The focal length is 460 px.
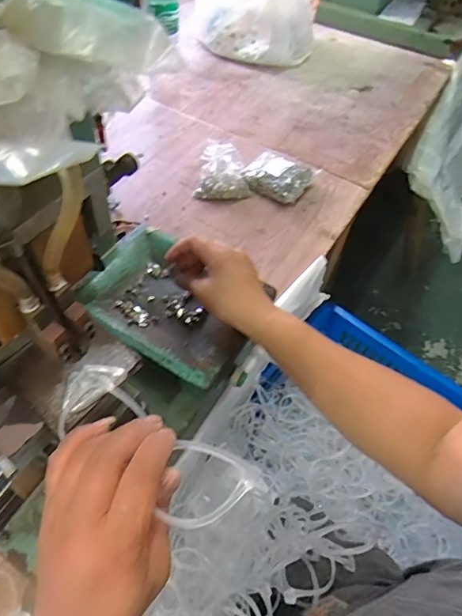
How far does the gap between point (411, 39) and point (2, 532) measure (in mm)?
1176

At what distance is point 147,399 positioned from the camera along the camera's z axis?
0.45 meters

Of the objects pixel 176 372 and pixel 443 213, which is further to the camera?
pixel 443 213

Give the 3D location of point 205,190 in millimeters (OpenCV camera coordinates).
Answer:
(-40, -177, 681)

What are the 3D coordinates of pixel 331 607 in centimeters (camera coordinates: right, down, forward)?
(9.4, 28.7, 45.6)

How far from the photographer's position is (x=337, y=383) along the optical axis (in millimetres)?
420

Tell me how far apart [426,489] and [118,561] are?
27.6 centimetres

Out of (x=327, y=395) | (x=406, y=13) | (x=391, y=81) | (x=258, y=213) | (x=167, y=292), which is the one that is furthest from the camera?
(x=406, y=13)

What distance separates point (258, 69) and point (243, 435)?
711mm

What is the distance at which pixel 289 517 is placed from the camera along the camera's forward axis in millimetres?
531

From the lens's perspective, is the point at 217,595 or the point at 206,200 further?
the point at 206,200

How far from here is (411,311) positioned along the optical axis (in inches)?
62.07

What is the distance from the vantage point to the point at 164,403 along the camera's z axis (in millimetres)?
451

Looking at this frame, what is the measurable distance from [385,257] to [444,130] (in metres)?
0.56

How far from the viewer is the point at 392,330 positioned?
60.22 inches

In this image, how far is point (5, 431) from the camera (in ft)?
0.91

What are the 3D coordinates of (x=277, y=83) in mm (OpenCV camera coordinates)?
(90, -447, 906)

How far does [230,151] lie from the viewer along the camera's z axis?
2.178 feet

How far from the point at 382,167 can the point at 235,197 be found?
257 millimetres

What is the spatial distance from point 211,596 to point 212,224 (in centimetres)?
44.8

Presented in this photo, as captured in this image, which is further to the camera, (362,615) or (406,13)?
(406,13)

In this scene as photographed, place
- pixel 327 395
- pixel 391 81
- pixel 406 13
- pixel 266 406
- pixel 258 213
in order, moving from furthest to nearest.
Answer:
pixel 406 13 > pixel 391 81 > pixel 266 406 > pixel 258 213 > pixel 327 395

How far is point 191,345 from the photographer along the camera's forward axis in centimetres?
47.3
